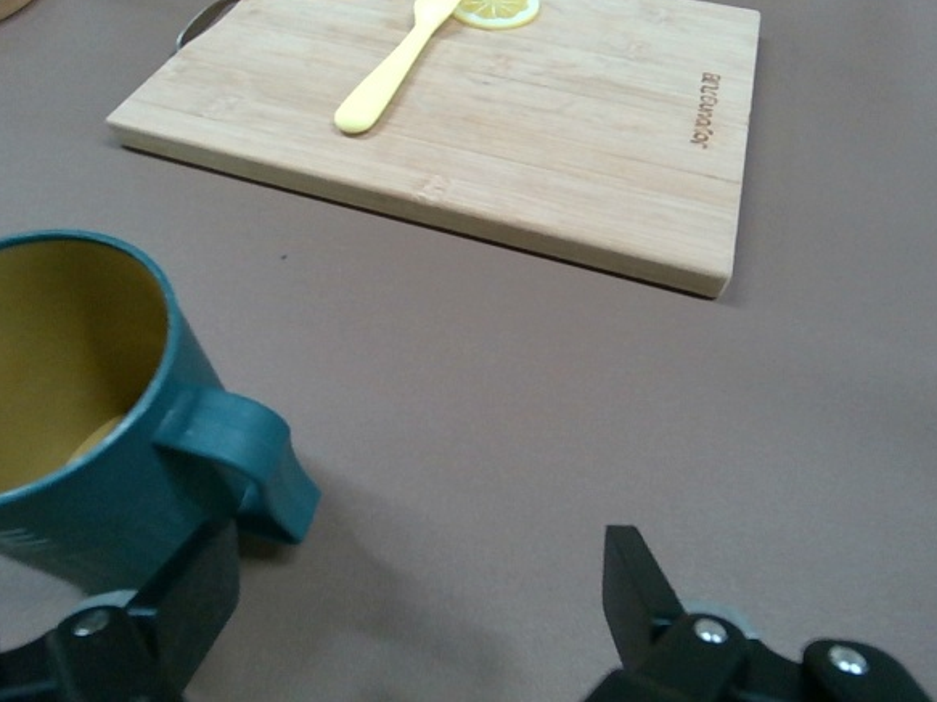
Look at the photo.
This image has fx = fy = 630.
(1) Split the photo with one vertical cut so the handle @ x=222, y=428 and the cup land in different parts: is the handle in the right or left part?
[1] left
[2] right
Solution: 2
(2) If someone who confuses left with right were asked to point at the object on the right here, which would they point at, the handle or the cup?
[1] the handle
[2] the cup
Solution: 2
